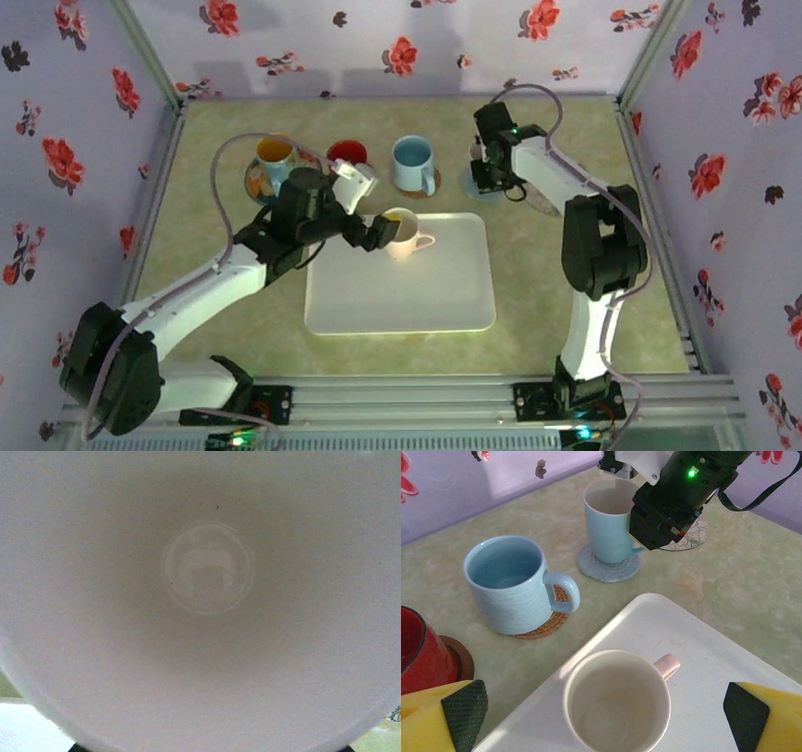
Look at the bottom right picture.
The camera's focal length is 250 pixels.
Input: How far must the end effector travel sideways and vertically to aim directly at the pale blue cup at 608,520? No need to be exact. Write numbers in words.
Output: Two millimetres right / ten millimetres up
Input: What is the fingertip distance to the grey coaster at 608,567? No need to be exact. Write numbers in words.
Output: Three hundred twenty-two millimetres
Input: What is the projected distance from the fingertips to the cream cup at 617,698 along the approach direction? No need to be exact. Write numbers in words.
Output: One hundred twelve millimetres
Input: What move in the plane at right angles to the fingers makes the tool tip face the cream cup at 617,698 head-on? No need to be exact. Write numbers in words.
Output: Fourteen millimetres right / one hundred fifty millimetres down
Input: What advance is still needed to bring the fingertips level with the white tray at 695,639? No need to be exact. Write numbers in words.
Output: Two hundred two millimetres
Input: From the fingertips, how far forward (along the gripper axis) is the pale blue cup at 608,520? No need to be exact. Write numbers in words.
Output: Two hundred fifty-four millimetres
